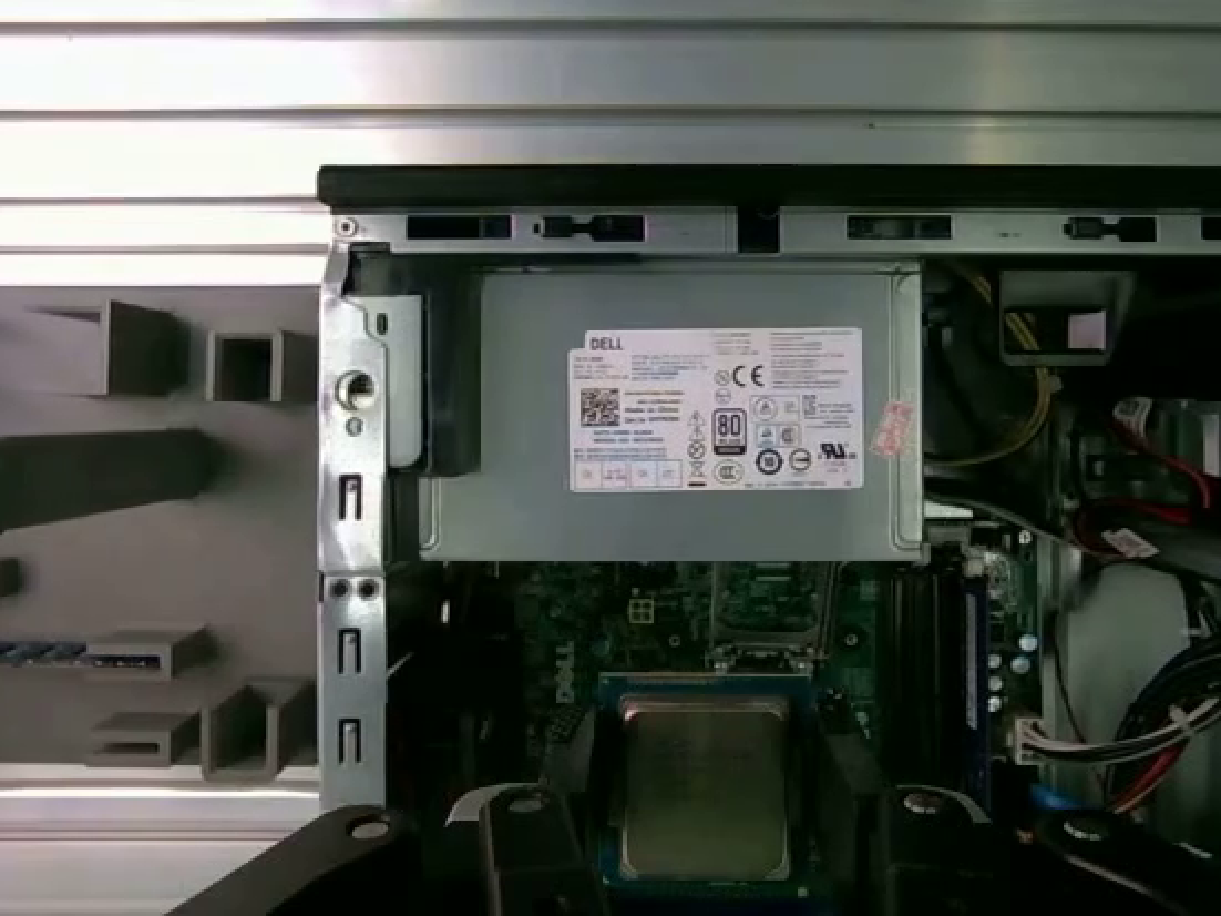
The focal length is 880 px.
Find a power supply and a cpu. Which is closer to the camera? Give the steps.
Power supply: at (701, 418), depth ≈ 23.2 cm
Cpu: at (701, 786), depth ≈ 14.9 cm
Comparison: 14.9 < 23.2
Answer: cpu
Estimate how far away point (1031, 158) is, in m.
0.393
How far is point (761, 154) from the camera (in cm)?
39.3
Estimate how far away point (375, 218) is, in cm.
22.3
